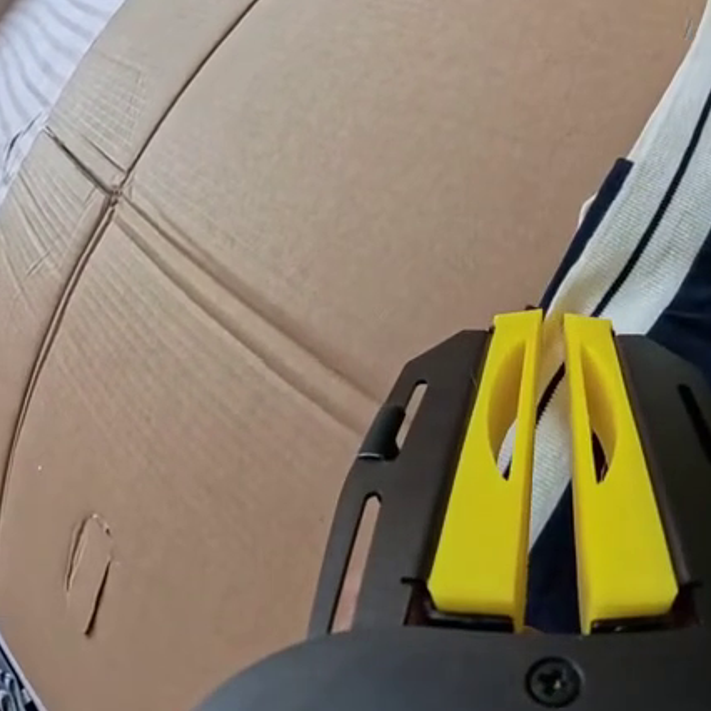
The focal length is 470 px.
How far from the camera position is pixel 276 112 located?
14.58 inches

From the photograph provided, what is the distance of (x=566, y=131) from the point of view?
0.25 meters

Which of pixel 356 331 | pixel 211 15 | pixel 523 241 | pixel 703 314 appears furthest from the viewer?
pixel 211 15

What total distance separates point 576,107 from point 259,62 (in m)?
0.30

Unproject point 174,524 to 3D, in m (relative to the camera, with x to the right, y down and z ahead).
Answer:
(-0.147, 0.127, 0.355)

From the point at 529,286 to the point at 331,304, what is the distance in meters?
0.13

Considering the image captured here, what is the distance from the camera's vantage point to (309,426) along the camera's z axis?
0.30 metres

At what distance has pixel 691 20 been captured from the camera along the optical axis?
0.22 m

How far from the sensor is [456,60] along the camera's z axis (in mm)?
298

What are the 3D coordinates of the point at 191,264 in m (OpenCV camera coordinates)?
(-0.137, -0.069, 0.382)

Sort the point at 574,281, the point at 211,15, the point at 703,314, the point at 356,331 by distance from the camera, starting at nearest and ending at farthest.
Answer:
the point at 703,314 < the point at 574,281 < the point at 356,331 < the point at 211,15

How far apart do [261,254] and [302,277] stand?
0.04 m

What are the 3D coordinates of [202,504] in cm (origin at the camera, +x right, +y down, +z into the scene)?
(-11.7, 10.6, 34.2)

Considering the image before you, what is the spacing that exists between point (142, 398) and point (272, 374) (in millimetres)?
141

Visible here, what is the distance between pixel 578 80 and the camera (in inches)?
9.89

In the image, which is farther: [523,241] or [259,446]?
[259,446]

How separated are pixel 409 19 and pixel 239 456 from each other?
355mm

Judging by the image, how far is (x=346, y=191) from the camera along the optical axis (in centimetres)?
31.9

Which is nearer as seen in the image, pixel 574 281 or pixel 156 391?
pixel 574 281

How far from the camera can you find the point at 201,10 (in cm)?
47.8

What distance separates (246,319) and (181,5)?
1.525ft

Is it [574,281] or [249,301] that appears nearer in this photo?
[574,281]

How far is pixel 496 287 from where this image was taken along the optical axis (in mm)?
257
